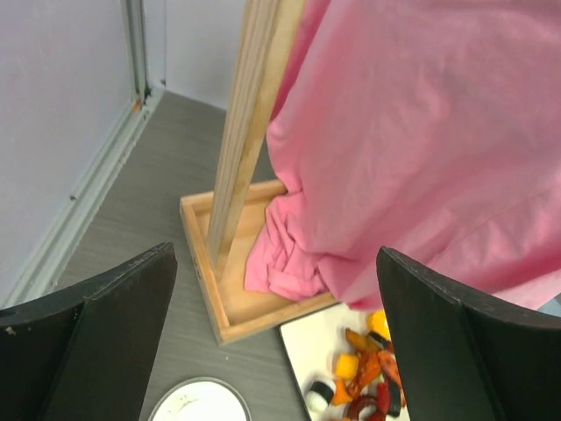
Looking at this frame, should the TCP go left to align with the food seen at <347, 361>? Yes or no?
no

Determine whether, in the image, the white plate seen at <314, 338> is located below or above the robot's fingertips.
The white plate seen at <314, 338> appears below the robot's fingertips in the image.

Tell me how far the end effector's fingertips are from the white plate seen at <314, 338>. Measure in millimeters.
Close to 433 millimeters.

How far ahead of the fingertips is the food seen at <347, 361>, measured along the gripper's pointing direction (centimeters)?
Approximately 7.1 centimeters.

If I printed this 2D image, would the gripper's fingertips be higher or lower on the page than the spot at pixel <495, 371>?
In the 2D image, the gripper's fingertips appear higher than the spot at pixel <495, 371>.

